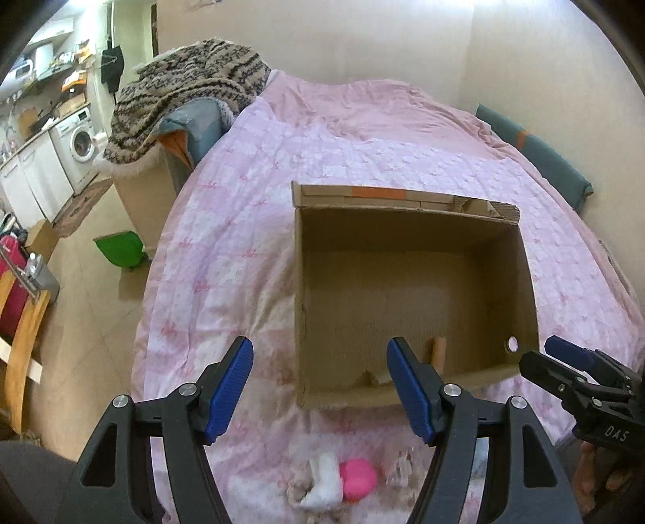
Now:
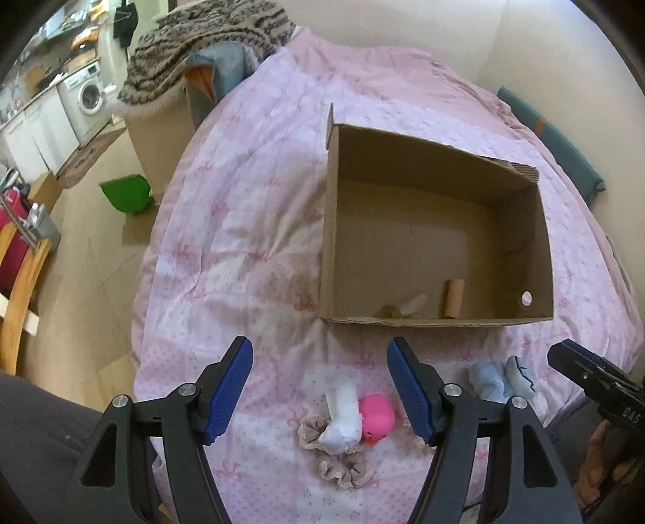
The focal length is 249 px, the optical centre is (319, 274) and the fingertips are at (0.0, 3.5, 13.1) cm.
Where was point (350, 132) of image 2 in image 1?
[310, 213]
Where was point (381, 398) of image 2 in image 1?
[362, 462]
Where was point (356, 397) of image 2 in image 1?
[337, 464]
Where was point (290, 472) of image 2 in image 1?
out of view
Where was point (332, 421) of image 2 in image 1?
[316, 485]
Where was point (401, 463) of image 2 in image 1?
[387, 515]
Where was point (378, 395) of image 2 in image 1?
[359, 459]
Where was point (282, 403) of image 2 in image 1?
[271, 467]
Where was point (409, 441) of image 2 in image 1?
[393, 495]
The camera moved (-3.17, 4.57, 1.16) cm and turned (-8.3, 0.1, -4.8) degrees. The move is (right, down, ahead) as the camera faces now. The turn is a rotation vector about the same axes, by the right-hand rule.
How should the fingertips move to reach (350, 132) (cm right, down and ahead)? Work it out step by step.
Match in image 1: (310, 213)
Lens distortion: too large to triangulate
Estimated depth ≈ 21.6 cm
Right of the camera ≈ 3.0 cm
Down from the camera ≈ -14.0 cm
Offset = (right, down, depth) − fingertips = (3.0, -14.0, 21.6) − (0.0, 3.5, 13.1) = (3.0, -17.5, 8.5) cm
Between the fingers? no
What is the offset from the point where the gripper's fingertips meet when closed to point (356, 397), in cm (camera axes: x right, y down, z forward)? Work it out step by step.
Match in image 1: (337, 464)
Lens distortion: too large to triangulate
Estimated depth ≈ 21.0 cm
Right of the camera ≈ 3.4 cm
Down from the camera ≈ 11.5 cm
Offset = (right, down, depth) − fingertips = (3.4, 11.5, 21.0) − (0.0, 3.5, 13.1) = (3.4, 8.0, 7.9) cm
Between the fingers? no
